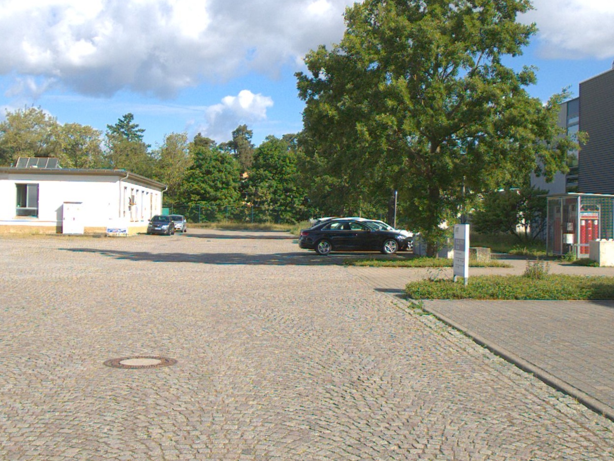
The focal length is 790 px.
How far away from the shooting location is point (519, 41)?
25.8 metres

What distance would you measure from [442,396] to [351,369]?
57.0 inches

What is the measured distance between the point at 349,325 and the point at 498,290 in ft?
16.1

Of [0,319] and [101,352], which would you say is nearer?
[101,352]

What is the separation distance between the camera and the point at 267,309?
1366 cm

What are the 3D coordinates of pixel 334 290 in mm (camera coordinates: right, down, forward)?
(590, 1235, 17237)

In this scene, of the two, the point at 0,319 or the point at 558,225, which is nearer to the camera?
the point at 0,319

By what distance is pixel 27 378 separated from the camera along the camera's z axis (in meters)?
7.66

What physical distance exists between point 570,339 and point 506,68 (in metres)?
16.4

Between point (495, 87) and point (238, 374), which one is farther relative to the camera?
point (495, 87)

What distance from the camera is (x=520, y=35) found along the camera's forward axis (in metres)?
24.6

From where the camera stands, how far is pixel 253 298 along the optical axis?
15.4 meters

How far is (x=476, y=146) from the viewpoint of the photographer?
965 inches

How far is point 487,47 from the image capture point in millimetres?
24807

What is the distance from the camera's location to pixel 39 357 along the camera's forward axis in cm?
886

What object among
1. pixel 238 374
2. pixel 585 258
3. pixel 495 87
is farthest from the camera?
pixel 585 258

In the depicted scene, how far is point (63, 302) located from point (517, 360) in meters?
9.01

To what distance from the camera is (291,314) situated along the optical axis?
12881 millimetres

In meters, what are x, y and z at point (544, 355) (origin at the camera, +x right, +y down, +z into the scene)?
(2.70, 1.35, 9.20)

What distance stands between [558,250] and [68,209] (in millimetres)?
33860

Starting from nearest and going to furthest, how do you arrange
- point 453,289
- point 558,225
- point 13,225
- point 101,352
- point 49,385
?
point 49,385, point 101,352, point 453,289, point 558,225, point 13,225

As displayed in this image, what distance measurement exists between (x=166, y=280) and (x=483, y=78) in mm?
12544

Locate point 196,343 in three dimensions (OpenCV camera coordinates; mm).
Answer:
(-1385, 1339, 9885)
